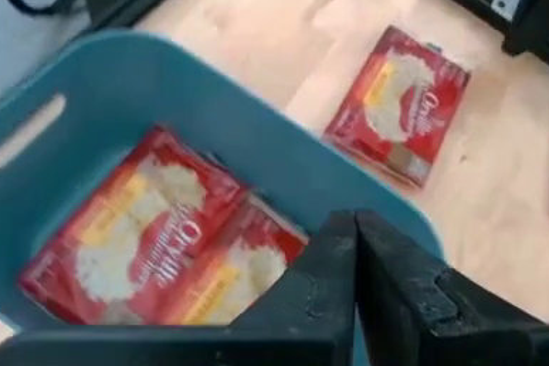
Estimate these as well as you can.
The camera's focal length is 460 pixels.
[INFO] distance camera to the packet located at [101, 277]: 12.5 in
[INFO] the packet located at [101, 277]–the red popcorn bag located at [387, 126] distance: 10.8 in
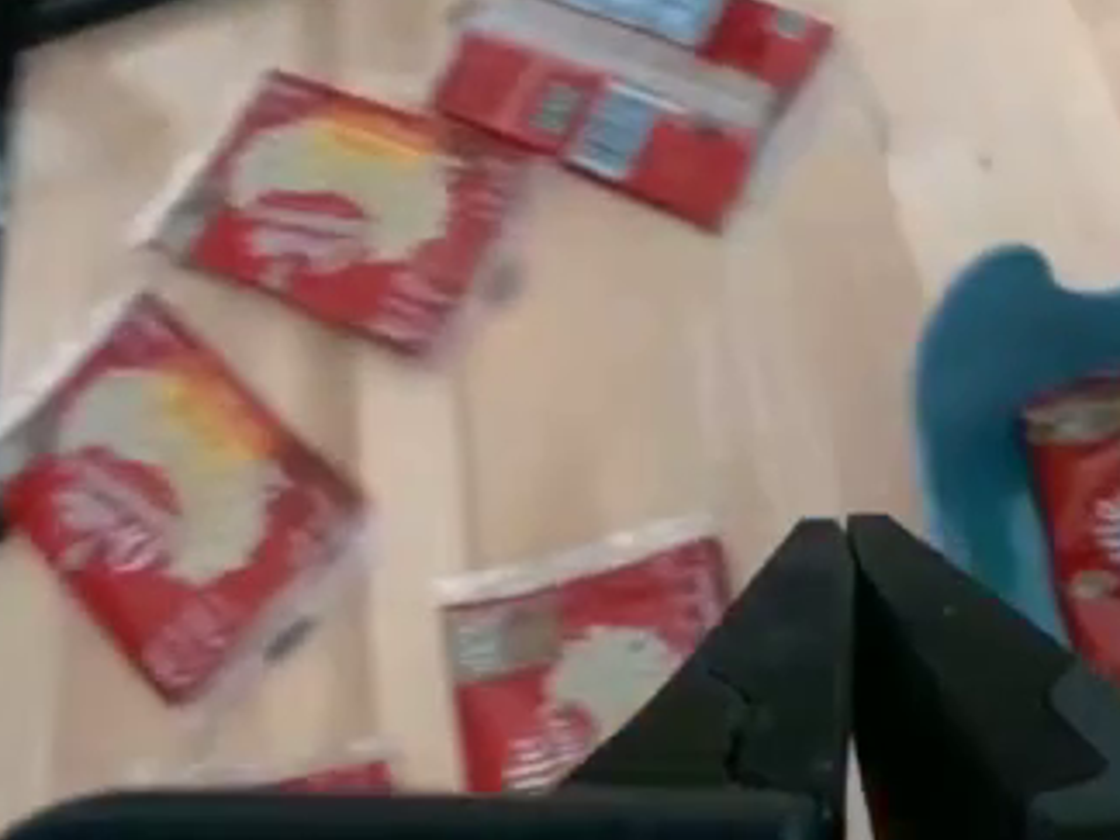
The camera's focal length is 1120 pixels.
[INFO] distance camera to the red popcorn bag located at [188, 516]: 17.6 in
